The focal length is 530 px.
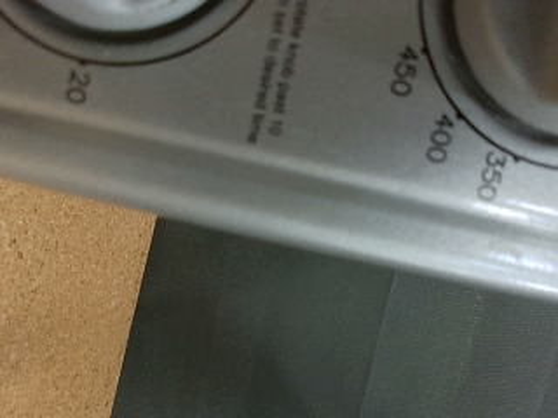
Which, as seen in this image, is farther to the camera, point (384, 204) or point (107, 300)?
point (107, 300)

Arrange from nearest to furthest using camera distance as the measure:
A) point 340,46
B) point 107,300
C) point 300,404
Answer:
point 340,46 < point 107,300 < point 300,404

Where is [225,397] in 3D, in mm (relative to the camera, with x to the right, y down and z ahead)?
(-50, 155, 434)

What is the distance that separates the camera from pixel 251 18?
0.07 meters

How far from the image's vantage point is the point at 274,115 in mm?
69

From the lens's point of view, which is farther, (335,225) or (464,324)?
(464,324)

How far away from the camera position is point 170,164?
0.227 ft

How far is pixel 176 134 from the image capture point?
0.07 m

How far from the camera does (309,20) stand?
6.8cm

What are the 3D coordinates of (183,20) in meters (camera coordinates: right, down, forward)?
(-0.013, -0.024, 0.069)

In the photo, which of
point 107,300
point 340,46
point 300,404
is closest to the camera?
point 340,46

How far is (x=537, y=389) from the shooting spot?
0.39 m

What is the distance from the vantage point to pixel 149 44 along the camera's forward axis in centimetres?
6.9

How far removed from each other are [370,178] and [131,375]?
42.7cm

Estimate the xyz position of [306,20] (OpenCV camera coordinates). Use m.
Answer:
(0.002, -0.024, 0.068)

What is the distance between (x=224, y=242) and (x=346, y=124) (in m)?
0.37

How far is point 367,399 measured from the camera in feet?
1.36

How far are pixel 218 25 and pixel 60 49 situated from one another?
21 mm

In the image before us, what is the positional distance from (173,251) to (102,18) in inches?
14.98

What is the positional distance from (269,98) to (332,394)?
387mm

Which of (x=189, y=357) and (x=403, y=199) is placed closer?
(x=403, y=199)

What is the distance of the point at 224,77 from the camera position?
6.9 cm

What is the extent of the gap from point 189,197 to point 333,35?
0.03 metres
